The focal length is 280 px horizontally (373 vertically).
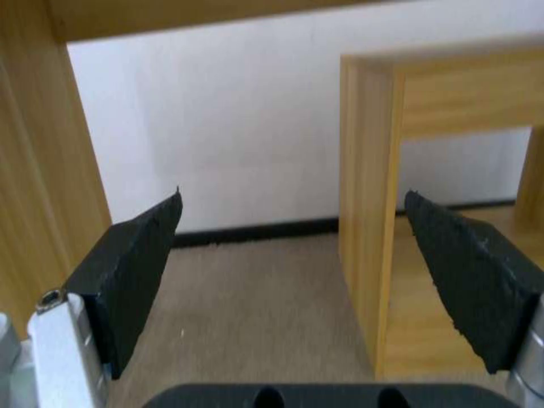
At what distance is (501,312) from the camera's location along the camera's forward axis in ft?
0.25

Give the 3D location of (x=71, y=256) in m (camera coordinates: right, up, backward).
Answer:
(-0.446, -0.087, -0.616)

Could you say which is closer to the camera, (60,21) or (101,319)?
(101,319)

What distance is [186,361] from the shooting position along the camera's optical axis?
60.5cm

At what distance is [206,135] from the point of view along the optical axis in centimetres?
85.7

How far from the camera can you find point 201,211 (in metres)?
0.93

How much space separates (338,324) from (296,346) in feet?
0.38

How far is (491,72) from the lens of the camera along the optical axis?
1.101ft

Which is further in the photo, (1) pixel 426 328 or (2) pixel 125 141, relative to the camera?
(2) pixel 125 141

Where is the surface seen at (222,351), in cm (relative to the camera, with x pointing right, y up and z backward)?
(-10.9, -24.8, -62.2)

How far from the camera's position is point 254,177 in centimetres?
88.9

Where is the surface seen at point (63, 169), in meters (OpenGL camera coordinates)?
(-0.447, 0.057, -0.593)

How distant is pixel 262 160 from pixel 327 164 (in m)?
0.20

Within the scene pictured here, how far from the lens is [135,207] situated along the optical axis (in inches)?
36.76

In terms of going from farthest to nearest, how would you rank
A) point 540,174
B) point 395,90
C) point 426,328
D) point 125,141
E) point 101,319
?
point 125,141
point 540,174
point 426,328
point 395,90
point 101,319

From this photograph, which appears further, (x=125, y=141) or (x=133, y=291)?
(x=125, y=141)

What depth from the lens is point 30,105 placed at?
51.3 centimetres

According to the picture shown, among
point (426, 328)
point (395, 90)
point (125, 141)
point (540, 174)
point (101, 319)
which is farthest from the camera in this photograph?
point (125, 141)

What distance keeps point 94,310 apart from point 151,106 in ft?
2.84

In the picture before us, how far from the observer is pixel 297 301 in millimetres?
730

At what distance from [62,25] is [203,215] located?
1.702 ft

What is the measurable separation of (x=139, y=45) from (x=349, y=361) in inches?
33.03

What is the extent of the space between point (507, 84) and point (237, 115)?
64.4cm
